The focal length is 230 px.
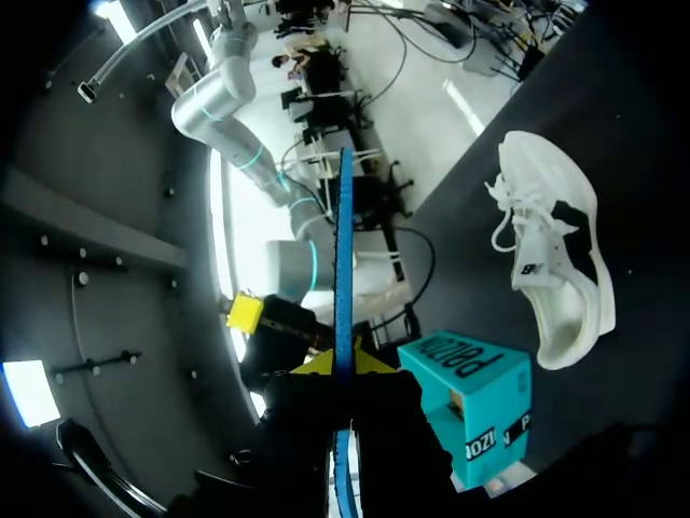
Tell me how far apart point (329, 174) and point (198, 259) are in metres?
2.202

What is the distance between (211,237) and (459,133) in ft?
10.260

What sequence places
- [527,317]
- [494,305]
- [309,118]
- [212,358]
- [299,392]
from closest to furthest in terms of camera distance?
1. [299,392]
2. [527,317]
3. [494,305]
4. [309,118]
5. [212,358]

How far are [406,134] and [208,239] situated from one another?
2858mm

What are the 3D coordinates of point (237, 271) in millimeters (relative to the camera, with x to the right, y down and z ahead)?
(-1623, 100, 3164)

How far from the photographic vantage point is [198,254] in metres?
2.810

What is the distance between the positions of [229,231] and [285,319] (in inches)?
138.87

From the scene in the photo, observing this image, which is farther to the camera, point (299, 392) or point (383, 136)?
point (383, 136)

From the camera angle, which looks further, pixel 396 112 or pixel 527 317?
pixel 396 112

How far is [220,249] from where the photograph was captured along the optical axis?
282.8 cm

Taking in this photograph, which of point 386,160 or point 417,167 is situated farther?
point 386,160

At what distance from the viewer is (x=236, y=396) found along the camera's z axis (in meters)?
2.657

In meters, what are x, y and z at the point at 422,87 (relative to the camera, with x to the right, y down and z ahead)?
(0.641, -1.478, 1.400)

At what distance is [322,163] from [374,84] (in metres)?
1.358

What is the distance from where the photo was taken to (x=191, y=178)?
292.2 cm

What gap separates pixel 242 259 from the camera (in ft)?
10.458

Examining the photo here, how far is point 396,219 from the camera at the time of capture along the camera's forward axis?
2975 millimetres

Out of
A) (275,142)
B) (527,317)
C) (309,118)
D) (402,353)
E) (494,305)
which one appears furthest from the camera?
(275,142)

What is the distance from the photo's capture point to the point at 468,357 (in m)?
0.397

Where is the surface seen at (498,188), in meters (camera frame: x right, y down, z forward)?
(0.190, -0.095, 0.224)

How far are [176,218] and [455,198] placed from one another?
3748mm

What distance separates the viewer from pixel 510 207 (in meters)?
0.212

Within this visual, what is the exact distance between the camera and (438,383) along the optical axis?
0.650m
